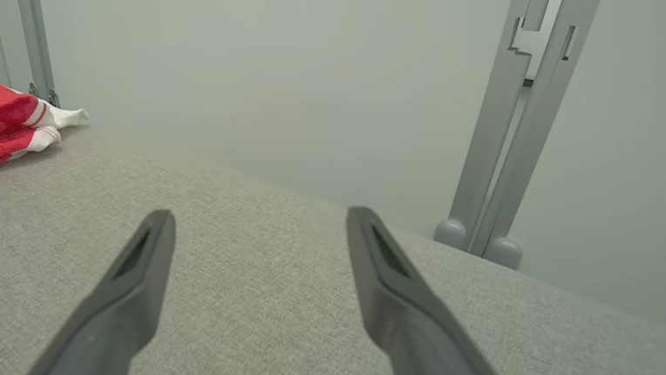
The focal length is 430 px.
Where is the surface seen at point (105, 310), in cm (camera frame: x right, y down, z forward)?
(-4.2, 2.3, 7.3)

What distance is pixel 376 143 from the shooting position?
2.126 ft

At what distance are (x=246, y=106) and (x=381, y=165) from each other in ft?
0.834

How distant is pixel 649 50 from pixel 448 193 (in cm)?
25.4

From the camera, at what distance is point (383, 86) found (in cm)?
61.3

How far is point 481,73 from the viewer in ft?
1.829

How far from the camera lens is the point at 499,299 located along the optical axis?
0.950 ft

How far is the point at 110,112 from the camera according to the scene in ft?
3.024

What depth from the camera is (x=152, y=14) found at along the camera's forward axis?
759 millimetres

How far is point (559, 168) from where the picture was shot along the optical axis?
0.561m

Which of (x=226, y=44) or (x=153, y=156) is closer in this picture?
(x=153, y=156)

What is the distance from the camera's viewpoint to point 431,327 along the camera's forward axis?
0.261 ft

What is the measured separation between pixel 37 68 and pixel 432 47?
97.2cm

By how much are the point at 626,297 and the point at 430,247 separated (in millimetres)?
369

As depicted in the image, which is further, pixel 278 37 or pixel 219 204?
pixel 278 37

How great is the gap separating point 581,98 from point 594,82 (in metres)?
0.020

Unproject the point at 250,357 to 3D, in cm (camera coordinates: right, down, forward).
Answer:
(-4.0, 8.2, 20.6)

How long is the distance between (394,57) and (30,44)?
3.038 feet

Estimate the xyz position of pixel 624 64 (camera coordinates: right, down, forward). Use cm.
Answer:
(29.2, -12.6, 49.8)

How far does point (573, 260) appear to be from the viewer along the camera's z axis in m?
0.590

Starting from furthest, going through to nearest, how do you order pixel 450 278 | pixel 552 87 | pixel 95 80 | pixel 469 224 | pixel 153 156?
pixel 95 80, pixel 469 224, pixel 552 87, pixel 153 156, pixel 450 278

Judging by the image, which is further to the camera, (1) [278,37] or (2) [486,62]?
(1) [278,37]

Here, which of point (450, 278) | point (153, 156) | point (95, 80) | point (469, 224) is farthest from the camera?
point (95, 80)
